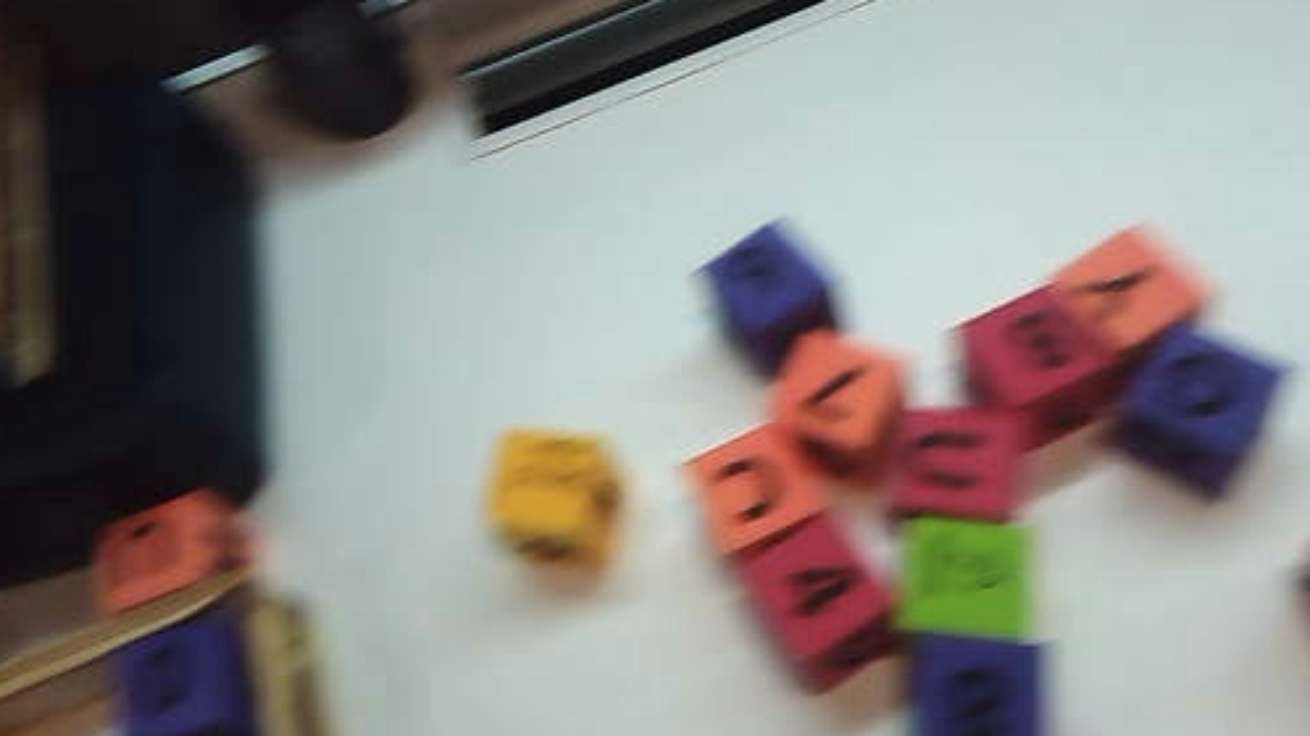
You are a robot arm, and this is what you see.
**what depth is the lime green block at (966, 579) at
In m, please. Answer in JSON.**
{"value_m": 0.488}

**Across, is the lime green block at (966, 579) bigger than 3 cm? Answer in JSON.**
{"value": true}

